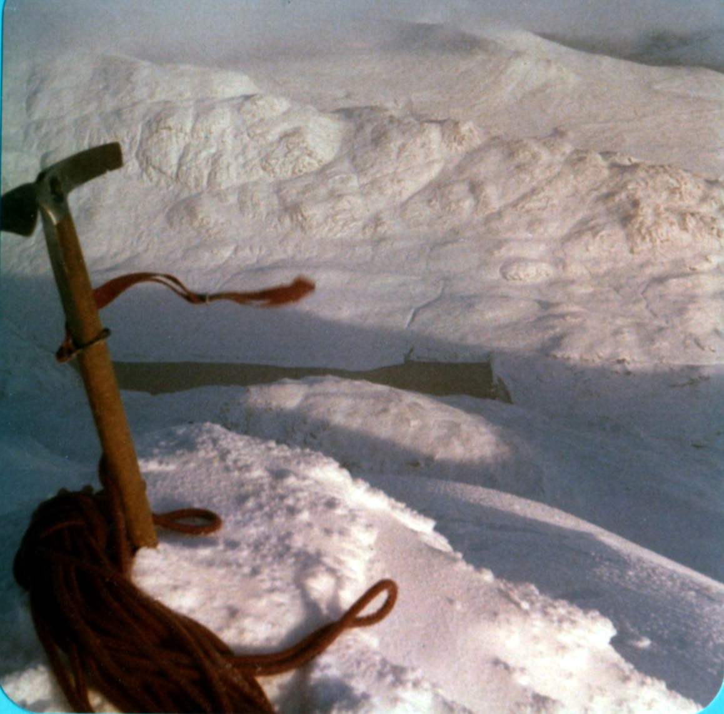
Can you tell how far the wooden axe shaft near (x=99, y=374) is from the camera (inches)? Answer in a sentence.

In this image, the depth of the wooden axe shaft near (x=99, y=374) is roughly 46.3 in.

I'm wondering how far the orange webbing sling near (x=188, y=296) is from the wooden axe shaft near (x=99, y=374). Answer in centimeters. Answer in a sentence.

Measured point to point, the wooden axe shaft near (x=99, y=374) and the orange webbing sling near (x=188, y=296) are 16.0 cm apart.

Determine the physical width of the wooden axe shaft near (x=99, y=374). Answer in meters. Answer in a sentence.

Measured across, the wooden axe shaft near (x=99, y=374) comes to 0.040 m.

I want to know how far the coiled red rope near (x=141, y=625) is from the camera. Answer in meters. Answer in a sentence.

Looking through the camera, the coiled red rope near (x=141, y=625) is about 1.198 m away.

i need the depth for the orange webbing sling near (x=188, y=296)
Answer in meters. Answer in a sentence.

The camera sees the orange webbing sling near (x=188, y=296) at a depth of 1.221 m.

